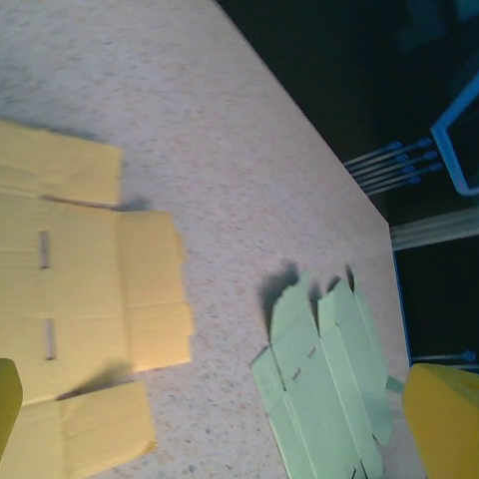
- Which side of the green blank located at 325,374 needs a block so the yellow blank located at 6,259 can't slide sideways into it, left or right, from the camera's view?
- Left
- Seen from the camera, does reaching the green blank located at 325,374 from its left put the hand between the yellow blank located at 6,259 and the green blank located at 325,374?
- Yes
